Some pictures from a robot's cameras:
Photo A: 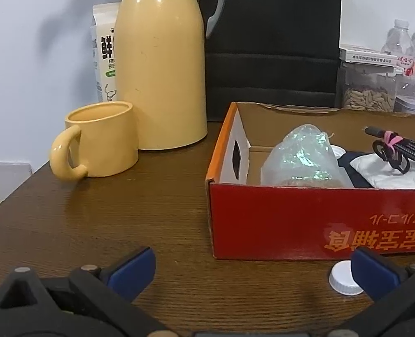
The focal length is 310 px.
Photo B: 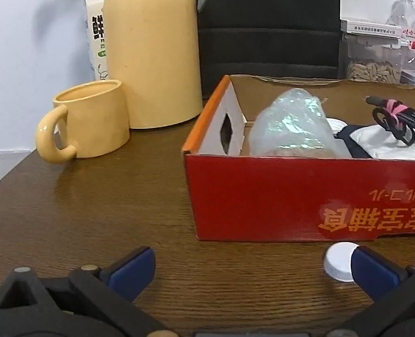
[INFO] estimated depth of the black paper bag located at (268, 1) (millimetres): 456
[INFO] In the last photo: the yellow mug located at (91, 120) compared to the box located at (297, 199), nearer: box
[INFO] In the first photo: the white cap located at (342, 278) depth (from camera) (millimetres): 196
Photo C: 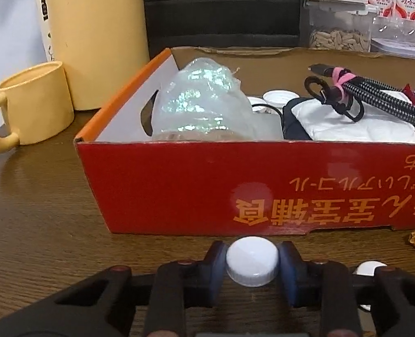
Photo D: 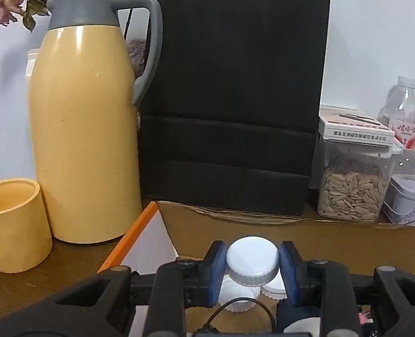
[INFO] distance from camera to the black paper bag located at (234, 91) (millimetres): 411
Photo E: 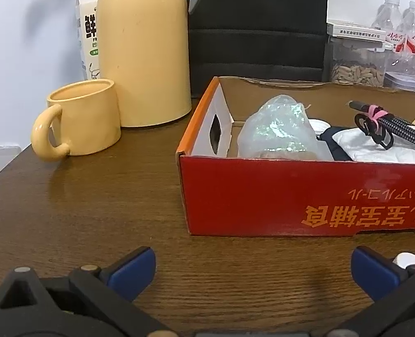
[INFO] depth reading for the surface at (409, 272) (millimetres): 86
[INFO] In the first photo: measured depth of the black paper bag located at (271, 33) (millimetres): 497
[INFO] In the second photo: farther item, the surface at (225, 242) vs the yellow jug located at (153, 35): yellow jug located at (153, 35)
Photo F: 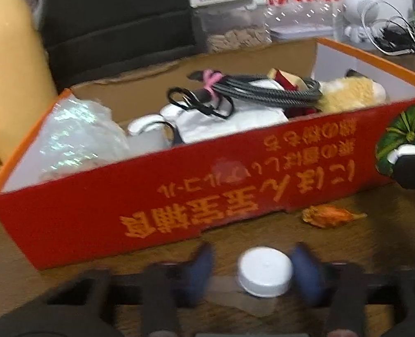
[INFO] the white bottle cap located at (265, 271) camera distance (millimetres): 145
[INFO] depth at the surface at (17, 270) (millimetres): 204
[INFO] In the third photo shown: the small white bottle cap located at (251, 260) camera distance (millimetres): 138
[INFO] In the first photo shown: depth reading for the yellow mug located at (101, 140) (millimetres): 365
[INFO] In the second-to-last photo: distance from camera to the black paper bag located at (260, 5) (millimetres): 473
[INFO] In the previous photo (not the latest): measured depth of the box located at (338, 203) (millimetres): 203
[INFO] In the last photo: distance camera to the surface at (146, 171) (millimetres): 164
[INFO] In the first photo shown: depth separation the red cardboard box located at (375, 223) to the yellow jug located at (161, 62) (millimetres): 202
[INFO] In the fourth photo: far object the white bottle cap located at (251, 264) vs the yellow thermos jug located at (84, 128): yellow thermos jug
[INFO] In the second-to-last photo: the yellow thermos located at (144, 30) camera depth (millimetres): 380
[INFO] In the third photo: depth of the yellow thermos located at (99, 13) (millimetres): 333
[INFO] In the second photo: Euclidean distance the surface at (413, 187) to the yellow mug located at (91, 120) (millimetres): 333
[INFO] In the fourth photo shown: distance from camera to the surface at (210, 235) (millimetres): 311
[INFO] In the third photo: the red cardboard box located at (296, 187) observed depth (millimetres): 158
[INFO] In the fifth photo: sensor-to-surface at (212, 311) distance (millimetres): 177
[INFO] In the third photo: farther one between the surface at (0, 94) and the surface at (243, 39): surface at (243, 39)
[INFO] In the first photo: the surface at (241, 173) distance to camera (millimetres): 326
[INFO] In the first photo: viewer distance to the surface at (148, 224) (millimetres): 291
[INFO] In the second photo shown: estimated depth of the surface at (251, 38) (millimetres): 489
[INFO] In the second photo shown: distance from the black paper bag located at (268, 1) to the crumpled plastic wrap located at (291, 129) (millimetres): 383
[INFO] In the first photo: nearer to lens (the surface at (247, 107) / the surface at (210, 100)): surface at (247, 107)
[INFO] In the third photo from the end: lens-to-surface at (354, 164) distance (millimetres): 392
